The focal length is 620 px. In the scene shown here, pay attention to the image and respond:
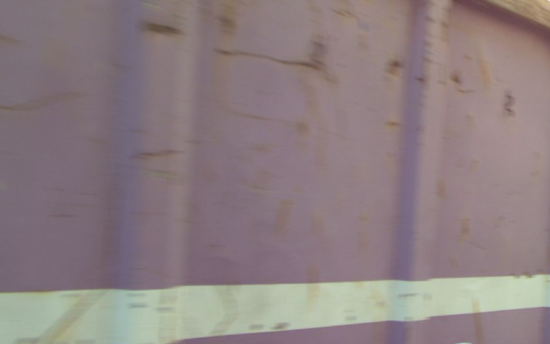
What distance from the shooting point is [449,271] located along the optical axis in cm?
245

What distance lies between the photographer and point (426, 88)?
7.57 ft

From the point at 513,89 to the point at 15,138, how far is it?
6.28 ft

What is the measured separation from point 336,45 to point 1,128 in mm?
950

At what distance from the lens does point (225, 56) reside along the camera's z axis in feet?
6.07

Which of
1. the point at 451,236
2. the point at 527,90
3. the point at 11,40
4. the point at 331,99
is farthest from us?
the point at 527,90

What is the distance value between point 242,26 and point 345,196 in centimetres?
65

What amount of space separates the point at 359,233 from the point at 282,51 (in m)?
0.69

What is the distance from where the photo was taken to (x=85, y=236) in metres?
1.76

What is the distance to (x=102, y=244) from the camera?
5.79 ft

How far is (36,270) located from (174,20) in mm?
713

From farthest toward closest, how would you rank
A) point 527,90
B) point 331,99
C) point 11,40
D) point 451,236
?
point 527,90 → point 451,236 → point 331,99 → point 11,40

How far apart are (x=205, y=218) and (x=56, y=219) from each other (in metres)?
0.42

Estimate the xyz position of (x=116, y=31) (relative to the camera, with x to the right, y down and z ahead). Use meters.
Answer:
(-0.40, -0.35, 1.78)

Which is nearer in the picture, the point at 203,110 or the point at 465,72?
the point at 203,110

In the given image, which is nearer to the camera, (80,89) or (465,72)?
(80,89)

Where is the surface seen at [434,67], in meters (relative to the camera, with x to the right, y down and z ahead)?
(0.61, -0.38, 2.32)

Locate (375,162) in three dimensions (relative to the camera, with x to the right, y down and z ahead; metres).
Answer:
(0.37, -0.03, 2.25)

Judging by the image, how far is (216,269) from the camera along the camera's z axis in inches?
73.4

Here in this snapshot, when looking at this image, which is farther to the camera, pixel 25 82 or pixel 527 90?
pixel 527 90

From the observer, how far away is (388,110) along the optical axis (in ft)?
7.39

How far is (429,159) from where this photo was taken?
230 centimetres

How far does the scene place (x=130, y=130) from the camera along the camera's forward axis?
1775mm
